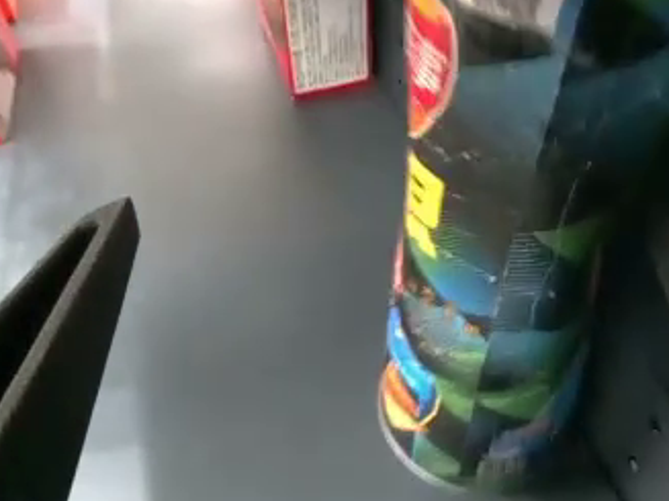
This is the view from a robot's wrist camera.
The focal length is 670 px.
Prompt: Check if the spot at pixel (485, 379) is closer to camera than the spot at pixel (561, 493).
Response: yes

Prompt: Tell me how far into the scene the spot at pixel (316, 117) sits, measured from the camera. (in cm) Just the number.
Response: 36.2

Prompt: How much distance lies between the spot at pixel (561, 493) and the spot at pixel (561, 250), point to point? (in cm) Just the number.
Response: 12.3

